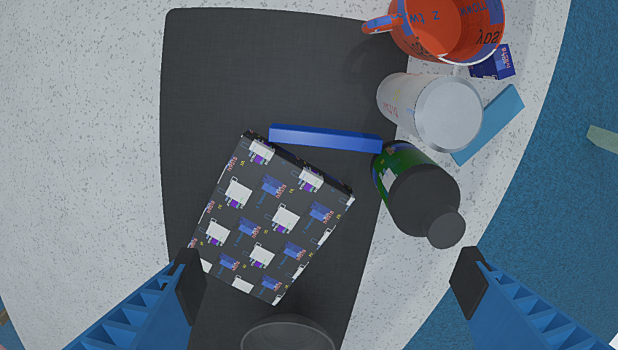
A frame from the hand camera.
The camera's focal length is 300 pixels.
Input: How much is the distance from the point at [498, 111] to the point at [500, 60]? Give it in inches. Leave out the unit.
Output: 3.5
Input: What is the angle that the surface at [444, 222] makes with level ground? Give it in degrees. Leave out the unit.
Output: 0
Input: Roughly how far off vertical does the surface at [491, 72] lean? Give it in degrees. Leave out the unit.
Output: 0
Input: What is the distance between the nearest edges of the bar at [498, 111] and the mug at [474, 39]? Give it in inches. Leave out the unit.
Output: 3.0
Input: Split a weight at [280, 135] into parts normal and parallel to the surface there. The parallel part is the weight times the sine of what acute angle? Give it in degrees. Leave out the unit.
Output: 0
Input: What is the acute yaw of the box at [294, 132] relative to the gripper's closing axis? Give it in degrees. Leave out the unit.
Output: 5
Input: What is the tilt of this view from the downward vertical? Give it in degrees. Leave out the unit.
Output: 20
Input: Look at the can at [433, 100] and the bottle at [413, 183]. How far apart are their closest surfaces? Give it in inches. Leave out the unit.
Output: 0.8
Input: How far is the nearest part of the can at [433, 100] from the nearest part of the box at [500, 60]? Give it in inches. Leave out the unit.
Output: 2.5
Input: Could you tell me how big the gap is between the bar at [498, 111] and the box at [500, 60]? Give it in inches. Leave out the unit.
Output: 1.3
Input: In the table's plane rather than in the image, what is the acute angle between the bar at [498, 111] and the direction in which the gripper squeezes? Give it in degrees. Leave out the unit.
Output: 43
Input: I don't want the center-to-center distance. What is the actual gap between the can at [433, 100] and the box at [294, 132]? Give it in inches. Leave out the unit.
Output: 0.8
